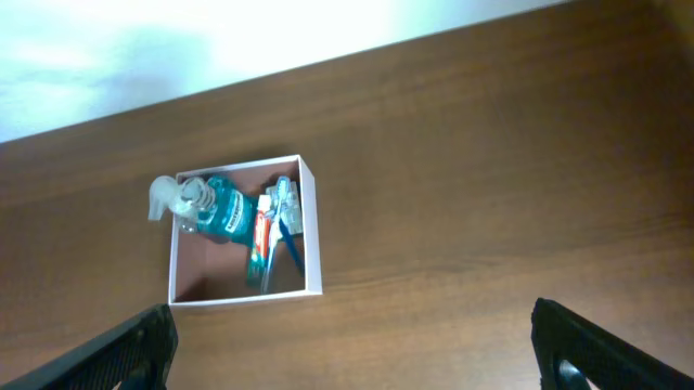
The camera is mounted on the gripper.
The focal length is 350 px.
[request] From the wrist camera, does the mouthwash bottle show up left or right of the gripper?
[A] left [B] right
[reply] [A]
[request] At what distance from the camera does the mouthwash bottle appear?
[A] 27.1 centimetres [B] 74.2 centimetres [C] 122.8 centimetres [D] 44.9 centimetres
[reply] [D]
